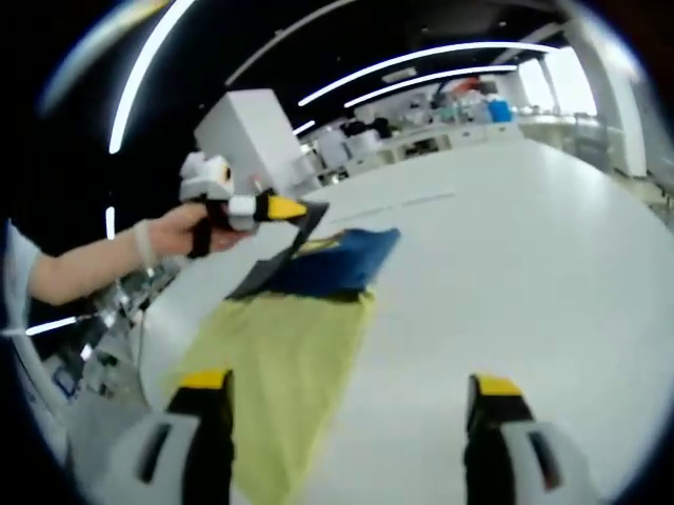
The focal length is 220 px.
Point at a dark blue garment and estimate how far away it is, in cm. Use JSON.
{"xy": [344, 267], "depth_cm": 31.1}
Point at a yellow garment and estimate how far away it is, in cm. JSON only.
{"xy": [289, 347], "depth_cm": 23.6}
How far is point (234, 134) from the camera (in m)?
2.266
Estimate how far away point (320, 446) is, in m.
0.131
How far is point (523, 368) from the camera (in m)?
0.111
